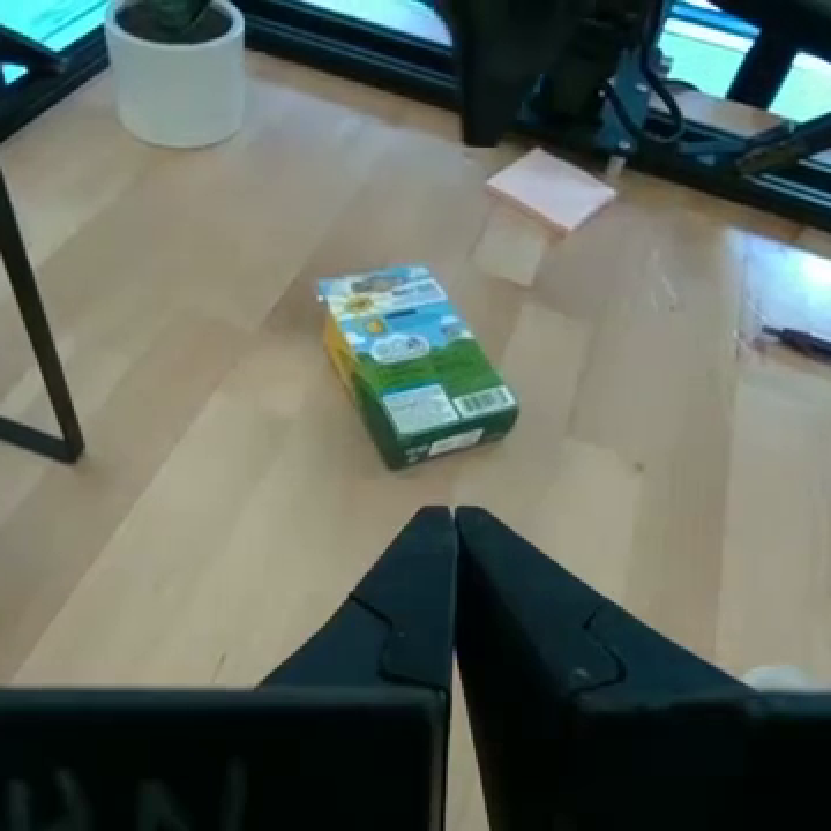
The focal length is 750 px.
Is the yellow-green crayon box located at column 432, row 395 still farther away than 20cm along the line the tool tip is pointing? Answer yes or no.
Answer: Yes
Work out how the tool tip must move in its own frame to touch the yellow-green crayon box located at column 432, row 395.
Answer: 1.6cm right, then 6.4cm down, then 27.4cm forward
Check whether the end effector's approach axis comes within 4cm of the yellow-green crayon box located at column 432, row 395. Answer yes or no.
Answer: No
